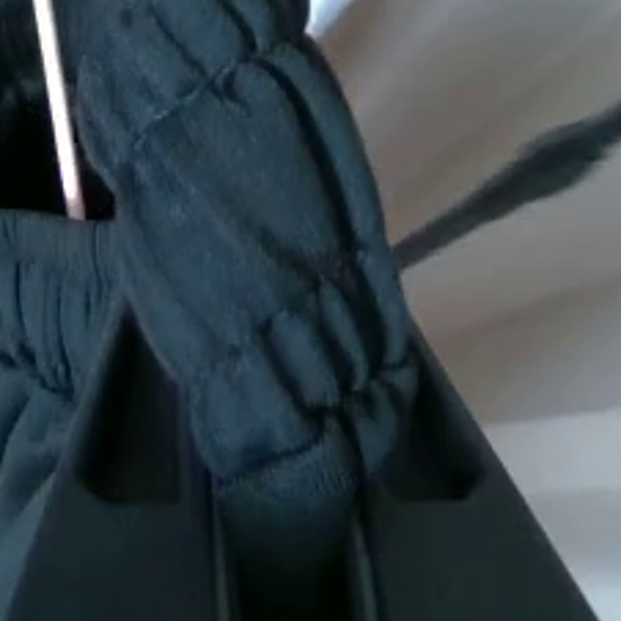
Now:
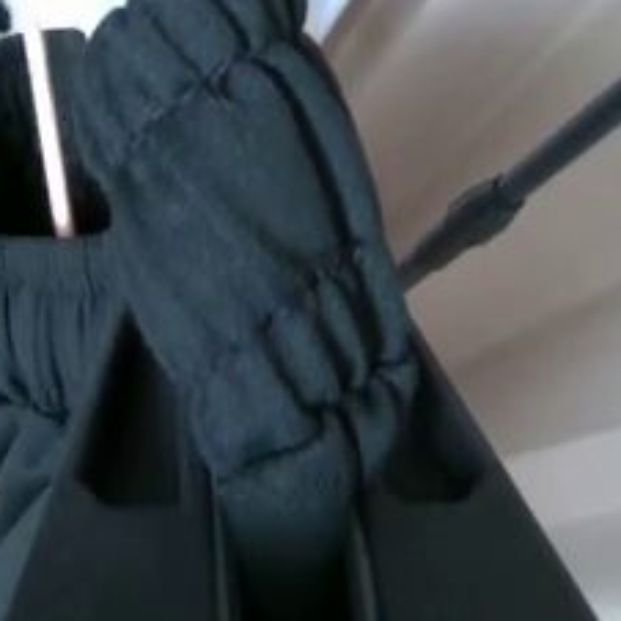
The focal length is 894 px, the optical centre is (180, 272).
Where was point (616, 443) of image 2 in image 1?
out of view
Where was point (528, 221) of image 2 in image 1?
[607, 174]
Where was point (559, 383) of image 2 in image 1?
[605, 348]
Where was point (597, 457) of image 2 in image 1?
out of view
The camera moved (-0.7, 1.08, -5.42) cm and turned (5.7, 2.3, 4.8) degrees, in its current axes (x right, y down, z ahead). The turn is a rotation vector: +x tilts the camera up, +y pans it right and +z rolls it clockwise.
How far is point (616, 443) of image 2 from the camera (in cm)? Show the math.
Same point in image 1: out of view, so can't triangulate
Estimated depth ≈ 84.9 cm
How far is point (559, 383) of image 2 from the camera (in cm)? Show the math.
Same point in image 1: (605, 348)
Lens distortion: small
With the camera's turn undone = (605, 348) rotated by (-5.7, -2.3, -4.8) degrees = (575, 402)
Disparity in y = 402 − 383 = 19 px
Pixels from centre = 402 − 272 = 130 px
Depth = (focal length × move down − pixels from centre × move ahead) ÷ disparity = (894 × 1.08 − 130 × (-5.42)) ÷ 19 = (965.52 − (-704.6)) ÷ 19 = 1670.12 ÷ 19 = 87.9 cm
